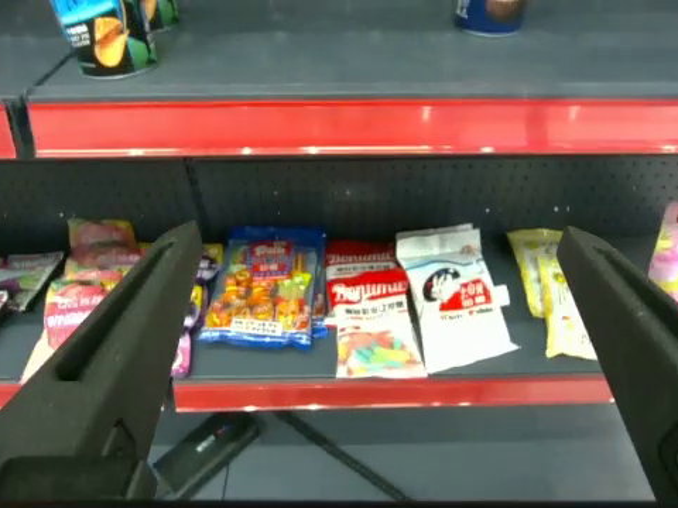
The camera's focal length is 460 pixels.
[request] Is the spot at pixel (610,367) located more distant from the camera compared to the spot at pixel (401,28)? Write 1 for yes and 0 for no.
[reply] 0
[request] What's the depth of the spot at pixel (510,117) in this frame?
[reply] about 35 cm
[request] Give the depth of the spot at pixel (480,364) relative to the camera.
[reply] about 65 cm
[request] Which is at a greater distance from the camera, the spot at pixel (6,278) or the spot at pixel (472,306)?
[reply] the spot at pixel (6,278)
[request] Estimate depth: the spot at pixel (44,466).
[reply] about 6 cm
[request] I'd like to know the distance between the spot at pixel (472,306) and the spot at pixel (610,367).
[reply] about 59 cm
